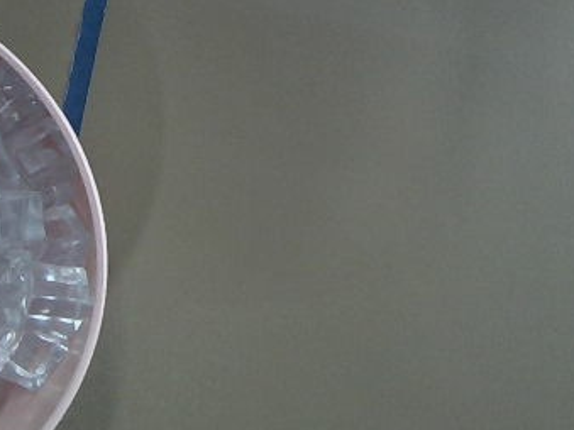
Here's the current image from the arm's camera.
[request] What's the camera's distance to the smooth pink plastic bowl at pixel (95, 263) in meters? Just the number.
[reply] 0.288
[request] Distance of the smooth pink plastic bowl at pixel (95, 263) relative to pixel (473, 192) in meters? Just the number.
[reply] 0.188
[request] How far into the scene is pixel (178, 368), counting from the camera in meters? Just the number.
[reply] 0.383
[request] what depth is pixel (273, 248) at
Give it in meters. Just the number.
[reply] 0.379
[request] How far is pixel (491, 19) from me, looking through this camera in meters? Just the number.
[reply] 0.371
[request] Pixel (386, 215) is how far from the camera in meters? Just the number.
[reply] 0.381
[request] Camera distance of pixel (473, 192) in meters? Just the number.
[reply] 0.382
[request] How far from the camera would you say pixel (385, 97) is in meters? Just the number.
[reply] 0.373
